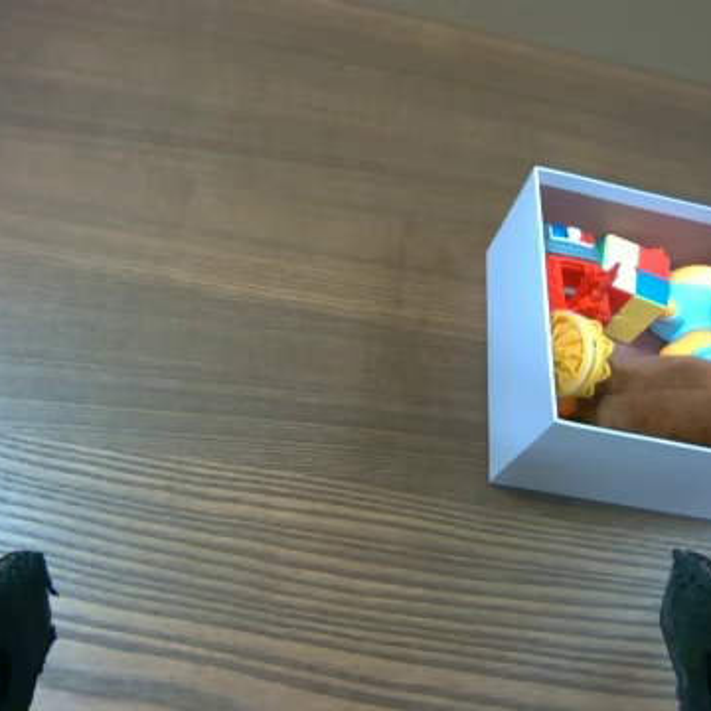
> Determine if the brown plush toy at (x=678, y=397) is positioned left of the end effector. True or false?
false
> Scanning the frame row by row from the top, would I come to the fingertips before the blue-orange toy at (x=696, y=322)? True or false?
false
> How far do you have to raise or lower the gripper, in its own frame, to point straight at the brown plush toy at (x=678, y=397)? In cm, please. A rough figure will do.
11 cm down
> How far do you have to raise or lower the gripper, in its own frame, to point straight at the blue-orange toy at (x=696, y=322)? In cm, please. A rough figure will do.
11 cm down
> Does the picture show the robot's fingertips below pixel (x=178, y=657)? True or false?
false
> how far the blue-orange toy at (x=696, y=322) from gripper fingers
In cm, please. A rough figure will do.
approximately 43 cm
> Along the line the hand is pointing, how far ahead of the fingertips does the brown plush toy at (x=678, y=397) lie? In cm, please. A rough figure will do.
approximately 25 cm
